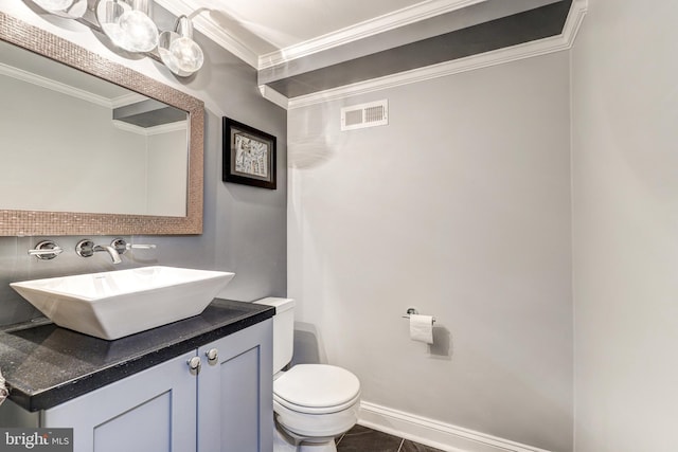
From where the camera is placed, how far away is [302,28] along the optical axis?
1762mm

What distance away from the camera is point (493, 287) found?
1707mm

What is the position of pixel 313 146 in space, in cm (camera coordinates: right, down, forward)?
(-19, -57, 225)

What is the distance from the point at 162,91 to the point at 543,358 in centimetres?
229

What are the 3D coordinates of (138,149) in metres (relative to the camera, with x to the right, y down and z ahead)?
(-0.90, -0.34, 1.41)

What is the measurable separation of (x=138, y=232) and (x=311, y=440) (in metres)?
1.30

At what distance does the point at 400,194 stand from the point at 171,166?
4.18 feet

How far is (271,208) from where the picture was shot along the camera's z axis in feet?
7.14

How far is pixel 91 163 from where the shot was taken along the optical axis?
49.5 inches

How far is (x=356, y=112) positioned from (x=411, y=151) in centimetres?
48

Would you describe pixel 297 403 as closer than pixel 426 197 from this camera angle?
Yes

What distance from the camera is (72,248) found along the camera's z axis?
118 centimetres

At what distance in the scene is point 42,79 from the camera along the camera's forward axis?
1119 millimetres

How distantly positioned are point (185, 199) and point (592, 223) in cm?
182

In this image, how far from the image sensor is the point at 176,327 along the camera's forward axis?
1.05 metres

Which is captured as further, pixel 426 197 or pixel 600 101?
pixel 426 197

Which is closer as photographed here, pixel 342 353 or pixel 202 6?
pixel 202 6

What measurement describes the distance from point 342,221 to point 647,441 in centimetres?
163

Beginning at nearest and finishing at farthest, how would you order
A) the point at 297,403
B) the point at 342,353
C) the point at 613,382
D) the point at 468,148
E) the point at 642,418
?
1. the point at 642,418
2. the point at 613,382
3. the point at 297,403
4. the point at 468,148
5. the point at 342,353

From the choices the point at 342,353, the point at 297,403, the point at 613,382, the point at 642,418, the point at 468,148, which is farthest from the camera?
the point at 342,353

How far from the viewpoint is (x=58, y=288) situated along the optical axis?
106cm

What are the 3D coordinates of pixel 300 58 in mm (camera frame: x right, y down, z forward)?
(-239, -1035, 1938)

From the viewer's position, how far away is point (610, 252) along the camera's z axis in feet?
3.51
